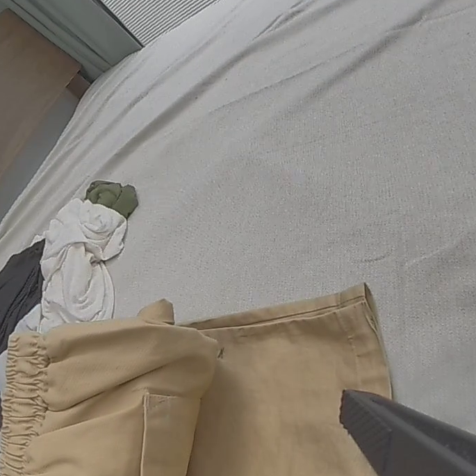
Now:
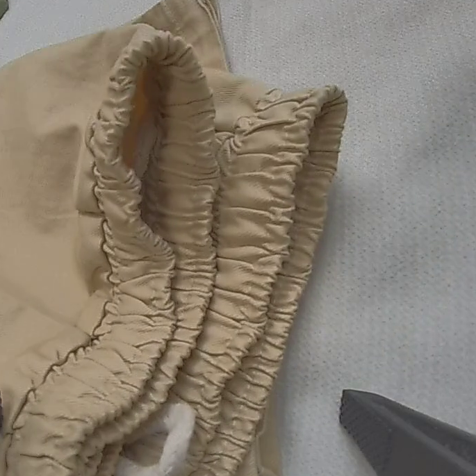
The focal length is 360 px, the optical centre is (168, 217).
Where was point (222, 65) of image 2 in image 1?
[389, 383]
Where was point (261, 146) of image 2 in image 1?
out of view
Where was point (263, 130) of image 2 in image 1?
out of view
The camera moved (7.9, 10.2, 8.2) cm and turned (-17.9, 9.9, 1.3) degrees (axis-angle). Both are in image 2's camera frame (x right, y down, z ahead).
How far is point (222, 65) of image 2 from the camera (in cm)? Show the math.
Match in image 1: (389, 383)
Lens distortion: too large to triangulate
Depth by eye: about 15.3 cm
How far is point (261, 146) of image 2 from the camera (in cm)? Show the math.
Match in image 1: out of view, so can't triangulate
Depth by eye: about 9.7 cm
